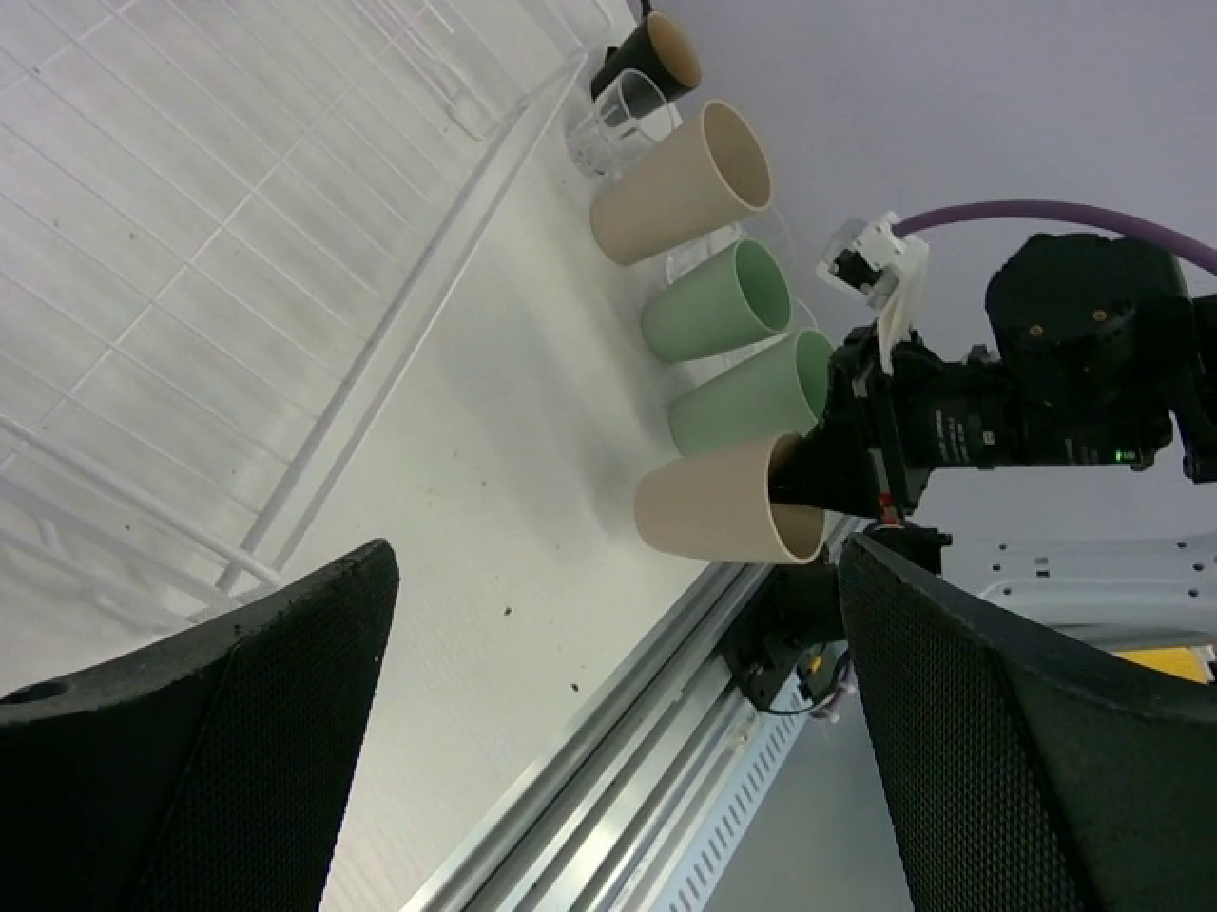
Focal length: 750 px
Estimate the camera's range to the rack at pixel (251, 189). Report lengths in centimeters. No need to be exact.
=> 40
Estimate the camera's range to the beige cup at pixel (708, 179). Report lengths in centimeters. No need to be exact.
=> 52
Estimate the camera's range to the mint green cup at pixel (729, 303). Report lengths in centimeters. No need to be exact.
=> 55
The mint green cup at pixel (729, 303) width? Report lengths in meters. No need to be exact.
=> 0.07
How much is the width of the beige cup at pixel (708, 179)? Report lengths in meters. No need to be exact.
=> 0.07
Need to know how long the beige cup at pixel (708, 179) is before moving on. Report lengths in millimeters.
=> 144
